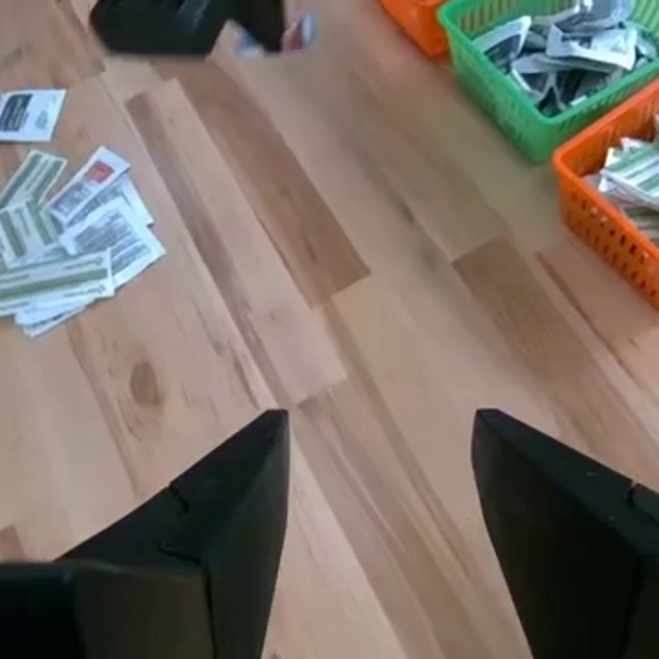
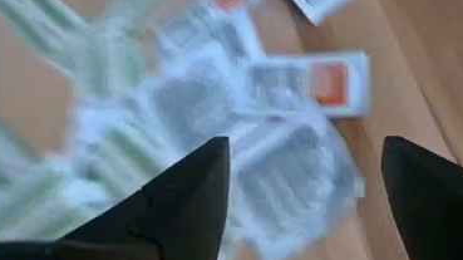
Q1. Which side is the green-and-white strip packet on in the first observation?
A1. Left.

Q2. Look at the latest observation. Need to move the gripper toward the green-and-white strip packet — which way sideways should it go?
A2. Left.

